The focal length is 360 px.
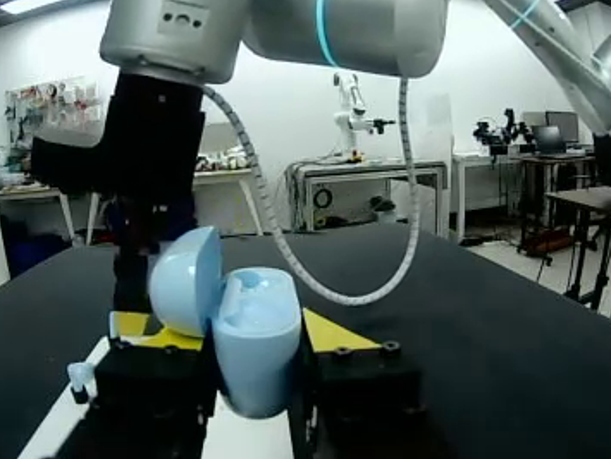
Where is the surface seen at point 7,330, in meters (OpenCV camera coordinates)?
(-0.311, 0.126, 0.284)

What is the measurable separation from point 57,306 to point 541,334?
514mm

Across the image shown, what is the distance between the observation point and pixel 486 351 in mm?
265

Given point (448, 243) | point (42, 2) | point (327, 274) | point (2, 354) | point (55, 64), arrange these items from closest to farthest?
point (2, 354) < point (327, 274) < point (448, 243) < point (42, 2) < point (55, 64)

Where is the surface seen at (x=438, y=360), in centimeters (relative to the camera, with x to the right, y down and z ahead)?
(10.7, 10.7, 26.6)

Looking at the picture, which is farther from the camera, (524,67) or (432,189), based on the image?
(524,67)

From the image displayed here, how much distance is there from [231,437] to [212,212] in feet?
9.444

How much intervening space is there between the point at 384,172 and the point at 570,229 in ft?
6.448

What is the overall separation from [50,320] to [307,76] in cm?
295.3

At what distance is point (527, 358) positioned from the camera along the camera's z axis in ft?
0.792

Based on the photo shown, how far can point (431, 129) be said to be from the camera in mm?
2900

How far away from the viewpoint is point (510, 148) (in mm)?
2686

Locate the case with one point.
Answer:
[257, 341]

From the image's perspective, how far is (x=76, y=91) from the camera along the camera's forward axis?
2.606 m

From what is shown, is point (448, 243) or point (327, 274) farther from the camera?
point (448, 243)

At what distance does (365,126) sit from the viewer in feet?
8.400

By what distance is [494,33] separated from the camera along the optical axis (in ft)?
9.901

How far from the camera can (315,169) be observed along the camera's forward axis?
2295mm
